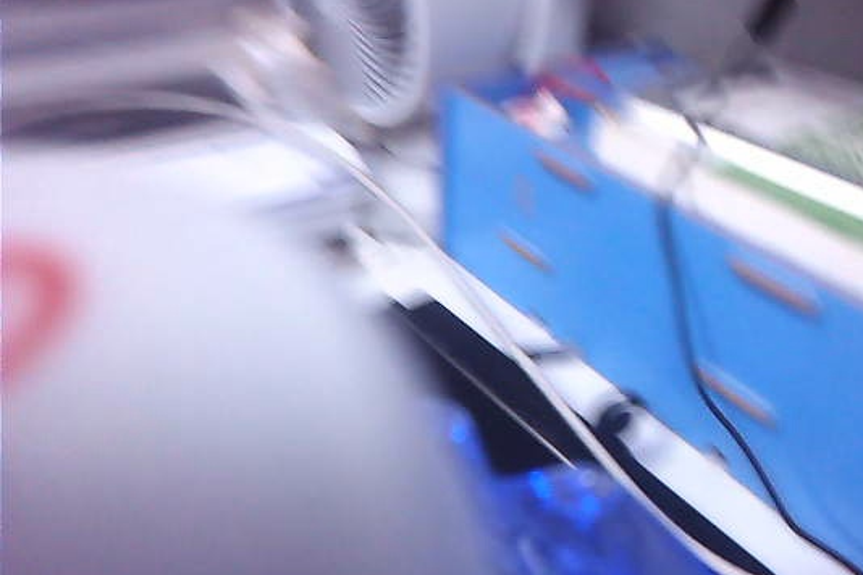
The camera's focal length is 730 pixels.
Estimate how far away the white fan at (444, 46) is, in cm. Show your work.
Actual size ≈ 21.0 cm
Edges: (312, 46), (579, 46)
Apparent size = 579 - 312 = 267 px
Distance from the camera = focal length · actual size / apparent size = 730 · 21.0 / 267 = 57.4 cm
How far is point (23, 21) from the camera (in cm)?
58.2
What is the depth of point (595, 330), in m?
0.398
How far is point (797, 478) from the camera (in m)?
0.323
